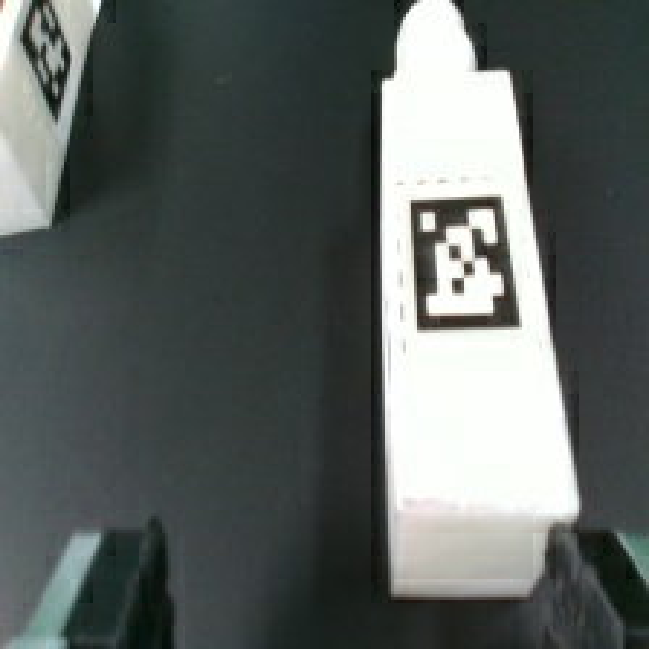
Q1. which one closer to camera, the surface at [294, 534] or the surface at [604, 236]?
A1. The surface at [294, 534].

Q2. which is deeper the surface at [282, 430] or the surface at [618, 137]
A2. The surface at [618, 137].

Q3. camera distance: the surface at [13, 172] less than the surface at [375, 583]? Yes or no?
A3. No.

